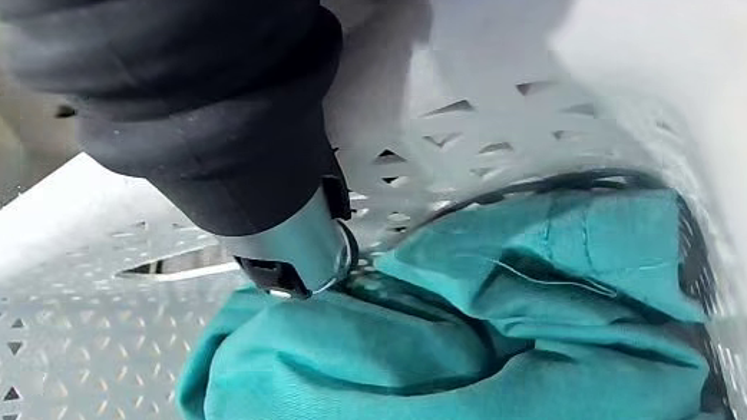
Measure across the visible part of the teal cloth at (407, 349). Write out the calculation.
Real size ≈ 14.5 cm
Opposite edges: (197, 349), (698, 349)
Apparent size = 698 - 197 = 501 px
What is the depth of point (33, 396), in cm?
17.6
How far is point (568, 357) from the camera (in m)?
0.103
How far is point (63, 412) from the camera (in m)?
0.181
